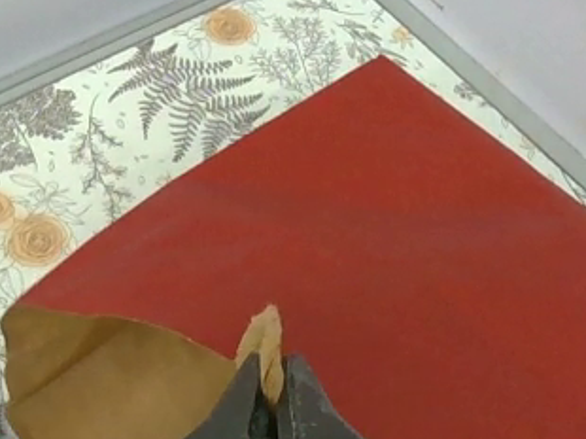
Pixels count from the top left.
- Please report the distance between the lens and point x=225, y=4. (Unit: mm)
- 612 millimetres
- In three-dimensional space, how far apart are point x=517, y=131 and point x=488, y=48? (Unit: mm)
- 82 millimetres
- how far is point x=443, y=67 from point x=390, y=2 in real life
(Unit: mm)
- 88 millimetres
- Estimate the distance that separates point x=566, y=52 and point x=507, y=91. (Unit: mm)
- 58 millimetres
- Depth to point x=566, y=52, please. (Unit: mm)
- 557 millimetres
